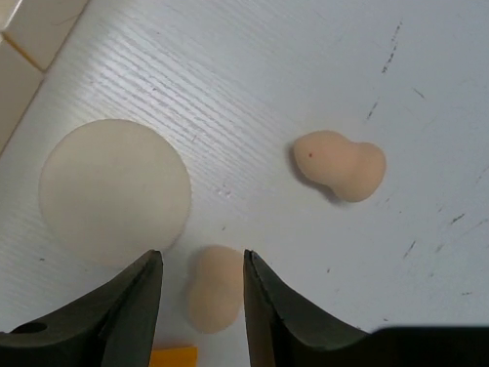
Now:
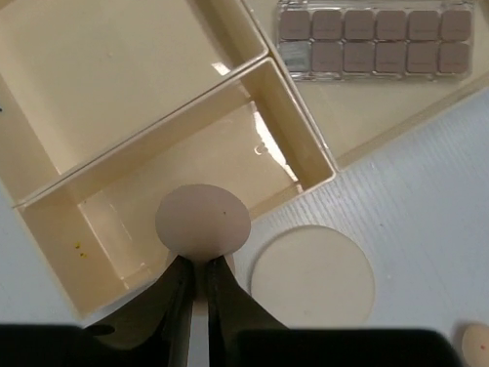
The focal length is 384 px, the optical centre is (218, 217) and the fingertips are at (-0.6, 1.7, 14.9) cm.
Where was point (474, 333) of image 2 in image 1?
[301, 146]
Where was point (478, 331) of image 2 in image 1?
[303, 142]
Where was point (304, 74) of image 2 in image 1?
out of view
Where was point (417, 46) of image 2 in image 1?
out of view
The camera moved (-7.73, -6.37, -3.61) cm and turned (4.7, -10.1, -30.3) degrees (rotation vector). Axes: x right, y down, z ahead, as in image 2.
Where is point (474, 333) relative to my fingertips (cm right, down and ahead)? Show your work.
Match in image 1: (301, 146)
Lens distortion: small
With the camera's turn undone = (301, 146) rotated by (-4.7, 10.1, 30.3) degrees = (390, 246)
Disparity in y = 246 - 333 = -87 px
Pixels from centre = 246 - 217 = 29 px
Depth = (focal length * move down - pixels from centre * move ahead) / disparity = (384 * (-6.37) - 29 * (-3.61)) / (-87) = (-2446.08 - (-104.69)) / (-87) = -2341.39 / (-87) = 26.9 cm
Right of the camera ~ 18.3 cm
Down from the camera ~ 8.2 cm
From the fingertips = (right, down, depth) - fingertips = (18.3, 8.2, 26.9) - (-0.6, 1.7, 14.9) = (18.9, 6.5, 12.0) cm
Between the fingers? no
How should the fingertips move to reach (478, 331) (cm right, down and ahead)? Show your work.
Match in image 1: (303, 142)
Lens distortion: small
With the camera's turn undone = (303, 142) rotated by (-4.7, 10.1, 30.3) degrees = (394, 243)
Disparity in y = 243 - 331 = -88 px
Pixels from centre = 243 - 217 = 26 px
Depth = (focal length * move down - pixels from centre * move ahead) / disparity = (384 * (-6.37) - 26 * (-3.61)) / (-88) = (-2446.08 - (-93.86)) / (-88) = -2352.22 / (-88) = 26.7 cm
Right of the camera ~ 18.4 cm
Down from the camera ~ 8.1 cm
From the fingertips = (right, down, depth) - fingertips = (18.4, 8.1, 26.7) - (-0.6, 1.7, 14.9) = (19.0, 6.4, 11.8) cm
Between the fingers? no
